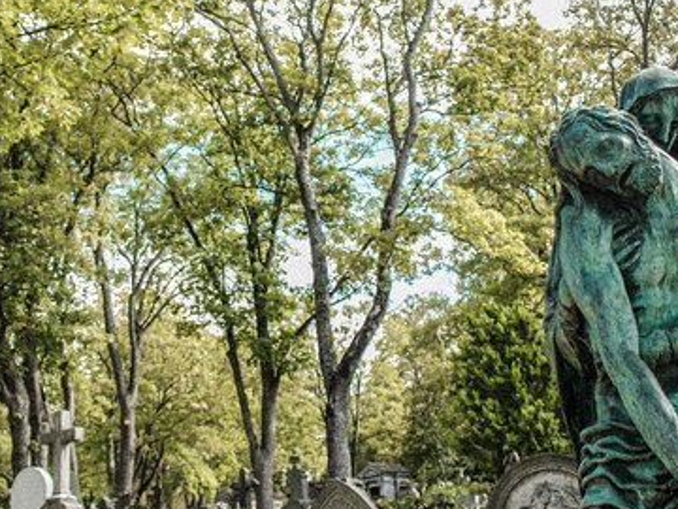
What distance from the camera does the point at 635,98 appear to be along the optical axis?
3582 mm

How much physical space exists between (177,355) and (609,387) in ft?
119

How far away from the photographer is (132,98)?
25.3 metres

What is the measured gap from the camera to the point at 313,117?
67.1ft

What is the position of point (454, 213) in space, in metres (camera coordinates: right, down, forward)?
(2.23, -0.79, 19.66)

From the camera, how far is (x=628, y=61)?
85.5ft

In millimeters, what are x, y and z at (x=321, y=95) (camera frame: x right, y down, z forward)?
(-381, -3329, 21027)

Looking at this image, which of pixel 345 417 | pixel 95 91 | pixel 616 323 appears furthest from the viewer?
pixel 95 91

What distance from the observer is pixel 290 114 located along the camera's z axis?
20.6 meters

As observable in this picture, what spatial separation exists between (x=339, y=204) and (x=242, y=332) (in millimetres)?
4091

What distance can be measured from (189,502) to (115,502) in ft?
93.2

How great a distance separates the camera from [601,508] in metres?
3.02

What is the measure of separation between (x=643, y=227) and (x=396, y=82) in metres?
18.4

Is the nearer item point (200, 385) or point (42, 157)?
point (42, 157)

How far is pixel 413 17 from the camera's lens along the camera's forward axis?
2080 centimetres

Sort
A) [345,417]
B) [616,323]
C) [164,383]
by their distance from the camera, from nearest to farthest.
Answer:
1. [616,323]
2. [345,417]
3. [164,383]

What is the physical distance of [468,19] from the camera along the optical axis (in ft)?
67.2

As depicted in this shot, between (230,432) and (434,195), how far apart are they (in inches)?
882

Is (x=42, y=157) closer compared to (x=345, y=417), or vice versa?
(x=345, y=417)

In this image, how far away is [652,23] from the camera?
25155mm

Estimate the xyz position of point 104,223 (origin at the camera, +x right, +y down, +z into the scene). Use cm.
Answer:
(-557, -74, 2361)

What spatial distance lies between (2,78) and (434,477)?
3583 cm

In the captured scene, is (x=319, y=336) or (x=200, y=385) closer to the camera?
(x=319, y=336)
